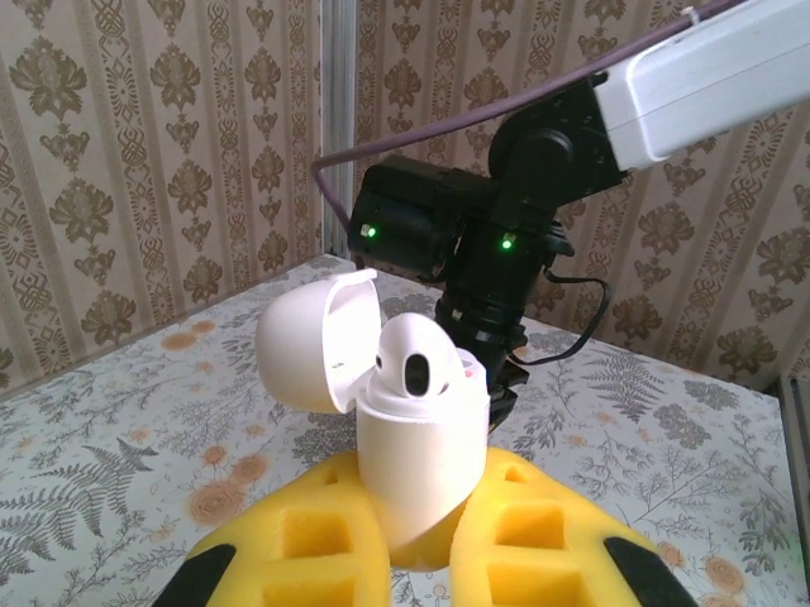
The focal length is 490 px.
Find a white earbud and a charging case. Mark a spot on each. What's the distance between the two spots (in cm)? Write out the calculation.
White earbud: at (418, 361), depth ≈ 7.1 cm
Charging case: at (424, 443), depth ≈ 6.9 cm
Gap across the image ≈ 1.1 cm
Depth gap = 7.1 - 6.9 = 0.2 cm
Straight-line distance = sqrt(gap across the image^2 + depth gap^2) = sqrt(1.1^2 + 0.2^2) = 1.1 cm
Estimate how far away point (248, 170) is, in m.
0.73
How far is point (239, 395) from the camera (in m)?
0.53
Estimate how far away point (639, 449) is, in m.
0.50
